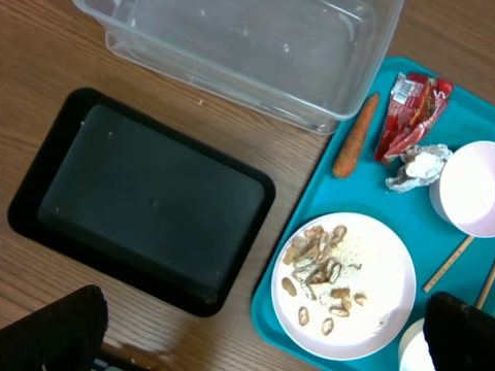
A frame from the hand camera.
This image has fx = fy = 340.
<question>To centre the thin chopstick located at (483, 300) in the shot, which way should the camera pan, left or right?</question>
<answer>Right.</answer>
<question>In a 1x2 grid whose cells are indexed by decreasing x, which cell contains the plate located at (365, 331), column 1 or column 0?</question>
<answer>Column 0.</answer>
